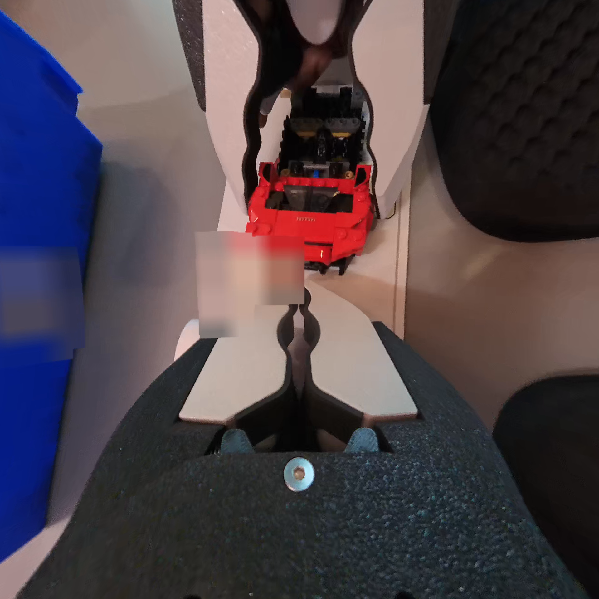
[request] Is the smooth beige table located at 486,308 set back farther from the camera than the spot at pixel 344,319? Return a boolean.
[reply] True
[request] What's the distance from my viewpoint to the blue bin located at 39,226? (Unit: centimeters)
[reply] Approximately 14.9 cm.
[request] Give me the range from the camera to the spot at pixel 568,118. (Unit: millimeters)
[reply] Approximately 141 mm.
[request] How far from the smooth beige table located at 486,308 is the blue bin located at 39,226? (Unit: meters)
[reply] Approximately 0.266 m.
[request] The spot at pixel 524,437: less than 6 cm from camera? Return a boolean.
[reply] False
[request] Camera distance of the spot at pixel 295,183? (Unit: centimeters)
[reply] Approximately 15.5 cm.
